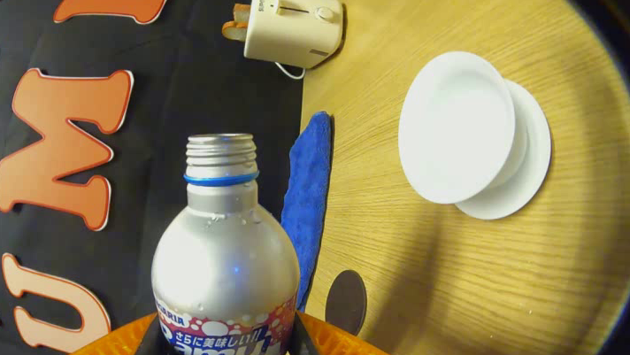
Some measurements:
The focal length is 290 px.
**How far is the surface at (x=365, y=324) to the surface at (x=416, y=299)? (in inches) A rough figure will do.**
3 inches

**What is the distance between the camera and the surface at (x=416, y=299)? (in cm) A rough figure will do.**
18 centimeters

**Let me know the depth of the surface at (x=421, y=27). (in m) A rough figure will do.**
0.23 meters

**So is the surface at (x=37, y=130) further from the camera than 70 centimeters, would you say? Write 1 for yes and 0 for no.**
0

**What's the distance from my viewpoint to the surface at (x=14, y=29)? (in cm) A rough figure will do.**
34 centimeters

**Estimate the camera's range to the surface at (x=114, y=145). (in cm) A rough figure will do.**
45 centimeters

